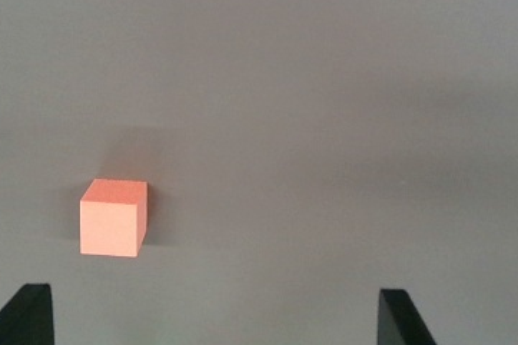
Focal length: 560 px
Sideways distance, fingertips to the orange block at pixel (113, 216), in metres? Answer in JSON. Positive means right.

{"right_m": -0.137}

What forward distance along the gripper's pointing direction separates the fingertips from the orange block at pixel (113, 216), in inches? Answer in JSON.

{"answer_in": 16.2}

